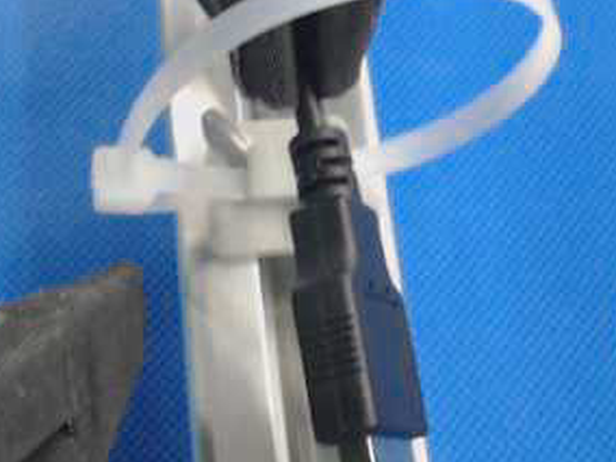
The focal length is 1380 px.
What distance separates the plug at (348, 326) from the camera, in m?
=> 0.137 metres
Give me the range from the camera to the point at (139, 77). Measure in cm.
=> 22.7 centimetres
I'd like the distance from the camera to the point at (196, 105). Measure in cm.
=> 16.9 centimetres
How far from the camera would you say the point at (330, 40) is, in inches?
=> 5.7 inches
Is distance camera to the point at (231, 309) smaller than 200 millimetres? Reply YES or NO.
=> YES
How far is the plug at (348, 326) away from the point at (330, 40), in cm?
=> 3.0 centimetres
